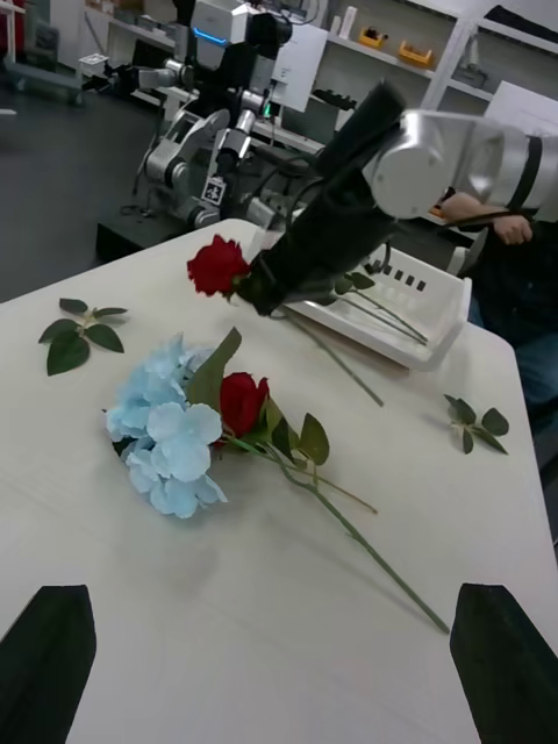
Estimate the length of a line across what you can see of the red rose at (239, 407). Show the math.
Actual size: about 6.4 cm
Endpoints: (233, 433), (249, 374)
Size in pixels = sqrt((249 - 233)^2 + (433 - 374)^2) = 61 px
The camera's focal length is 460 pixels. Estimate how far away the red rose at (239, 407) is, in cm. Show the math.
Depth = focal length * actual size / size in pixels = 460 * 6.4 / 61 = 48.3 cm
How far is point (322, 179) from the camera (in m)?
0.453
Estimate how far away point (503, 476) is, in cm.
60.7
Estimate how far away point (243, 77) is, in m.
1.957
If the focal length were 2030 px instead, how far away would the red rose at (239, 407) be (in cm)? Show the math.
Depth = focal length * actual size / size in pixels = 2030 * 6.4 / 61 = 213.0 cm
